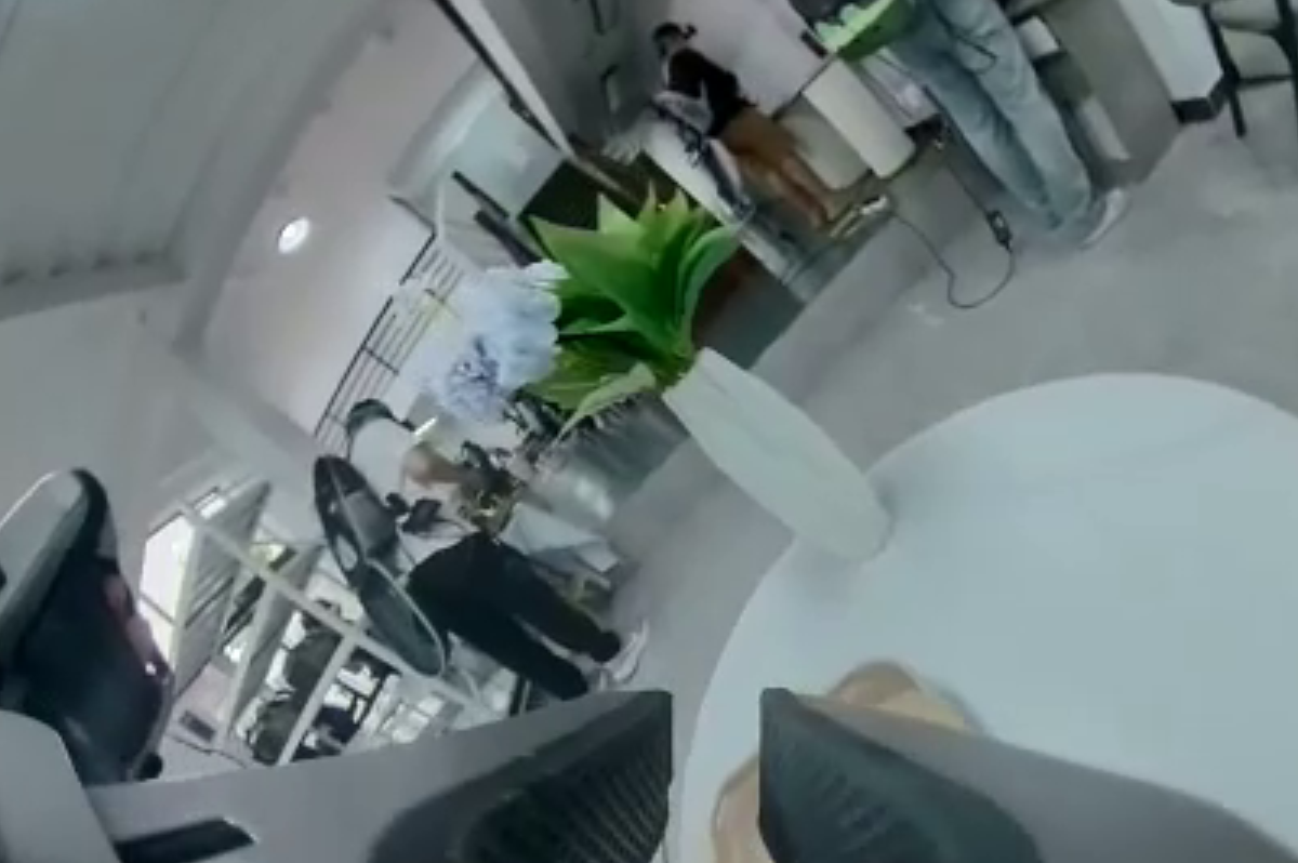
With the gripper opened to 4cm, will the vase fit between the fingers? Reply YES or NO.
NO
